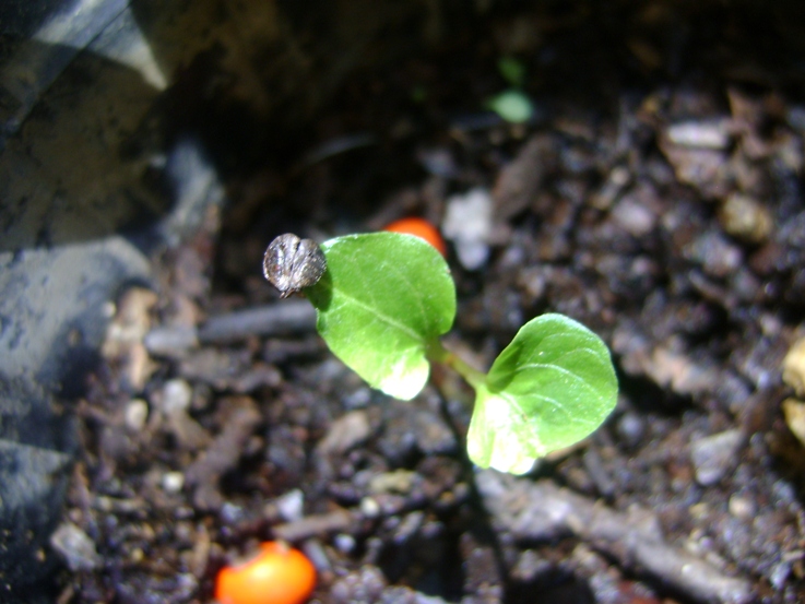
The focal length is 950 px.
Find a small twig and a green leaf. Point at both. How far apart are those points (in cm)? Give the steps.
Small twig: pixel (234, 327), depth ≈ 8.9 cm
Green leaf: pixel (383, 307), depth ≈ 7.2 cm
Gap in the image plane ≈ 1.4 cm
Depth gap = 8.9 - 7.2 = 1.7 cm
Straight-line distance = sqrt(gap in the image plane^2 + depth gap^2) = sqrt(1.4^2 + 1.7^2) = 2.2 cm
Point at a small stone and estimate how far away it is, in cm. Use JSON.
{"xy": [470, 226], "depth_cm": 9.3}
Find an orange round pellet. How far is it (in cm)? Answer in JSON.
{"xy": [419, 232], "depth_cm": 9.1}
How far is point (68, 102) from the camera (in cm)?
7.4
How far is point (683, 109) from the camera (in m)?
0.092
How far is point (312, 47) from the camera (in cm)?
9.3
